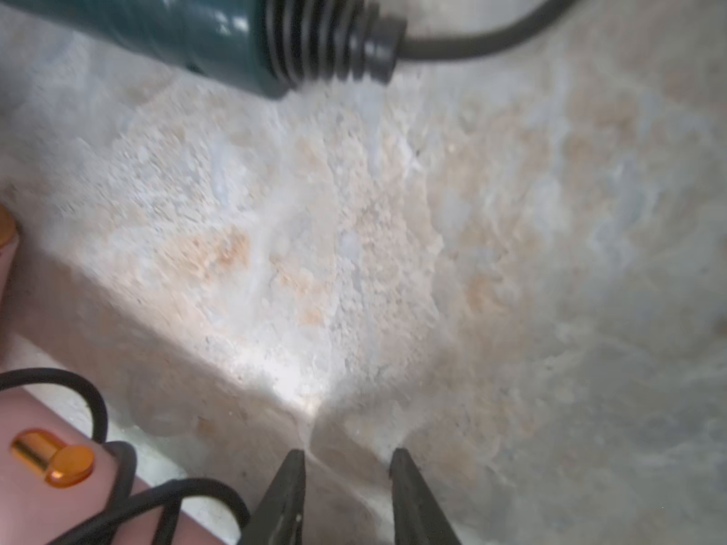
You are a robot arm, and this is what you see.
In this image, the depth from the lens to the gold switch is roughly 91 mm.
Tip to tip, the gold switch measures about 24 mm.
